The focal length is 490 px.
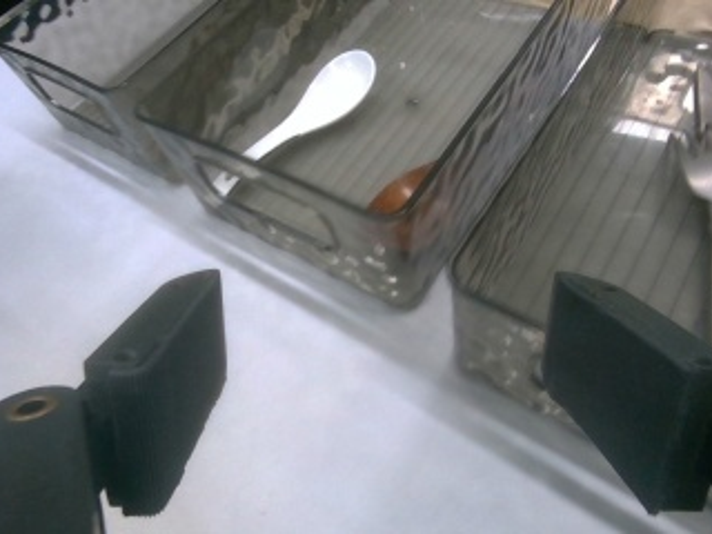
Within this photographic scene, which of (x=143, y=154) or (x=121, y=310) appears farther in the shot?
(x=143, y=154)

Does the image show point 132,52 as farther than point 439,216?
Yes

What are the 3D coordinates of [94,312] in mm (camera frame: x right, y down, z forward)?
(-148, 26, 268)

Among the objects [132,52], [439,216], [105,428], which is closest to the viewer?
[105,428]

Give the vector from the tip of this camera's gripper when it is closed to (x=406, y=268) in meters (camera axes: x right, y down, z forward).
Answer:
(0.016, -0.006, 0.091)

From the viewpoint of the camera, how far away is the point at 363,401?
0.22 meters

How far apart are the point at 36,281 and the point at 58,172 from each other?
94 mm

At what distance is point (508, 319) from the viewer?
0.15m

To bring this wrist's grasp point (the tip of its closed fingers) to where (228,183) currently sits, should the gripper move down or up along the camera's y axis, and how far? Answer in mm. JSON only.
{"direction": "up", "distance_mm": 50}

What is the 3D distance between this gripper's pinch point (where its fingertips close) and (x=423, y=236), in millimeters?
91

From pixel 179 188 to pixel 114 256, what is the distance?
59mm

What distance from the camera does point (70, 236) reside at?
0.30 metres

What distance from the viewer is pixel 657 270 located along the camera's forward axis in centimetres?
22.3

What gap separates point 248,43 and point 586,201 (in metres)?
0.21

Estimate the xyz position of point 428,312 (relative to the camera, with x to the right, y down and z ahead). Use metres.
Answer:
(0.034, 0.022, 0.233)

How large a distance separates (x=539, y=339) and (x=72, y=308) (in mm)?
252

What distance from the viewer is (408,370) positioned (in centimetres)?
22.0

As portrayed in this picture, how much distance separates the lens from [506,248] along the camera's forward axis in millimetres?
228

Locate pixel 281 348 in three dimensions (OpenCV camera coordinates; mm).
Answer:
(-37, 40, 237)

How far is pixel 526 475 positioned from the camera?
0.19 metres

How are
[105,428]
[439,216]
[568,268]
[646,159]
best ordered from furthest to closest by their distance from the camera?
[646,159], [568,268], [439,216], [105,428]

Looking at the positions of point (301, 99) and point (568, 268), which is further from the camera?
point (301, 99)

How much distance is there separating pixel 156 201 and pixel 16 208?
0.11 m

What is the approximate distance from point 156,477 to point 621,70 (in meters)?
0.33

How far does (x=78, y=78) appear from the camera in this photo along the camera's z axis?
25.8 centimetres

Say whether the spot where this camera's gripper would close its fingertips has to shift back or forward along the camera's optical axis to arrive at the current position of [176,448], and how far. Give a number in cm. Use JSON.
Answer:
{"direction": "back", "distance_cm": 4.1}

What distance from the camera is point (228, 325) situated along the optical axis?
0.25m
